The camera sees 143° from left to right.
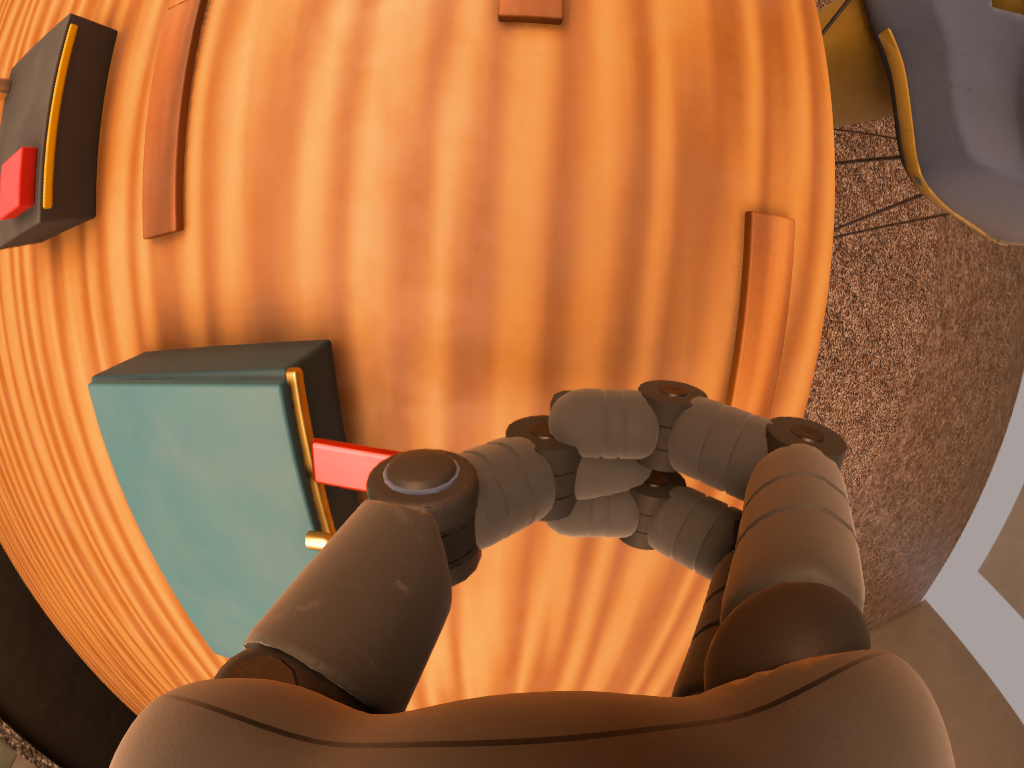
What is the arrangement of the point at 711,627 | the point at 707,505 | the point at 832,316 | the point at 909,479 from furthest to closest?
the point at 909,479 → the point at 832,316 → the point at 707,505 → the point at 711,627

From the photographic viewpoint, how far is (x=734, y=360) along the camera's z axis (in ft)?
0.638

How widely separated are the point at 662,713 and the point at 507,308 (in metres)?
0.172

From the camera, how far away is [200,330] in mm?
181

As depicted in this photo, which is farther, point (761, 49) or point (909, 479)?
point (909, 479)

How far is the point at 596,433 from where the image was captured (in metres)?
0.108

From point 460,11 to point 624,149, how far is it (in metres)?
0.105

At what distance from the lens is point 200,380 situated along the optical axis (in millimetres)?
137

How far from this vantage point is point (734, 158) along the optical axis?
0.532ft

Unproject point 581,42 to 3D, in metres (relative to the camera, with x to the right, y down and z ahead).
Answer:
(0.032, -0.159, 0.143)

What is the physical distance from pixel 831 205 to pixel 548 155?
0.547 ft

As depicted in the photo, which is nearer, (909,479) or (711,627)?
(711,627)

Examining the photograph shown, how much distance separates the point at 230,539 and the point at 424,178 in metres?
0.196

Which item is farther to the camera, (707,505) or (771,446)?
(707,505)

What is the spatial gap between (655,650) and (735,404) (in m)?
0.234

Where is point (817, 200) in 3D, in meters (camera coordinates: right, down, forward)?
(0.171, -0.103, 0.168)

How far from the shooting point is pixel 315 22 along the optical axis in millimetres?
130

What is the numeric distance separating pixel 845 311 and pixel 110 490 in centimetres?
183.1

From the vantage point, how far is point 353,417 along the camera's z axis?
0.201 meters

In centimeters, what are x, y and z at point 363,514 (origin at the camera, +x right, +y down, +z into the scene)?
(-3.0, 2.7, 7.7)

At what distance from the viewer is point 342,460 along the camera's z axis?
13.2 centimetres

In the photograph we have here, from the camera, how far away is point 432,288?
0.181 m

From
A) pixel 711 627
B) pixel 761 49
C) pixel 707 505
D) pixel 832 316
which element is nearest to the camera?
pixel 711 627
